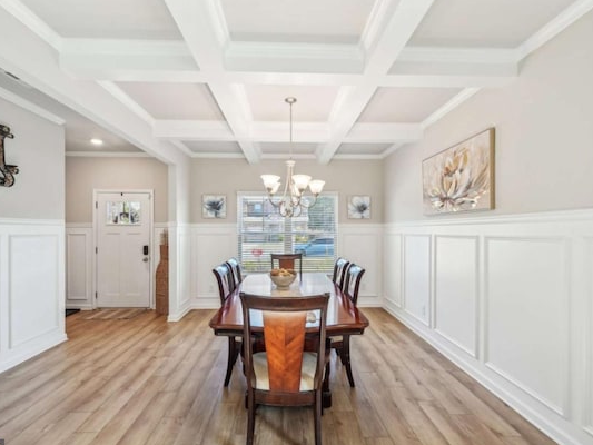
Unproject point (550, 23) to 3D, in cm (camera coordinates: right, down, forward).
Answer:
(160, -126, 207)

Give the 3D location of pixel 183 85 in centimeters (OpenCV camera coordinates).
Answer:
(-102, -123, 284)

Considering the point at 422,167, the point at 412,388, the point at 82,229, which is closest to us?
the point at 412,388

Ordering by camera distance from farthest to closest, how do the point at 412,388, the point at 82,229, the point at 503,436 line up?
the point at 82,229, the point at 412,388, the point at 503,436

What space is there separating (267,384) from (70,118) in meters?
3.60

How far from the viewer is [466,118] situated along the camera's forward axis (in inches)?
121

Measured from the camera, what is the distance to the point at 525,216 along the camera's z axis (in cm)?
231

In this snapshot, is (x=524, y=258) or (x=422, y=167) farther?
(x=422, y=167)

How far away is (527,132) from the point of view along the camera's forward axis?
2327 mm

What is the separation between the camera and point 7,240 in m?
2.96

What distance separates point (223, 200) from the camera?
17.4 ft

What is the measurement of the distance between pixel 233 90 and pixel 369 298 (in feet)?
13.0

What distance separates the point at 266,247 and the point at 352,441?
363 cm

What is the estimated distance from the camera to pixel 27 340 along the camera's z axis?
3.15 meters

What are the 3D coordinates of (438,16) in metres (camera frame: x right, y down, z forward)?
(0.86, -1.25, 1.97)

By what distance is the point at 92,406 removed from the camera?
2339mm

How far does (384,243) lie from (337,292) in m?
2.63

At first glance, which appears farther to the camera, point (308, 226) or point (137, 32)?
point (308, 226)

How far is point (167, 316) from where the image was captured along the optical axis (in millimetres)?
4717

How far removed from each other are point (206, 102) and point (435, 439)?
3.37 meters

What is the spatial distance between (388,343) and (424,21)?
3127 millimetres

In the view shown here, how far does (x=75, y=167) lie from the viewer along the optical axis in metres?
5.04

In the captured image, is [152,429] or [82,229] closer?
[152,429]
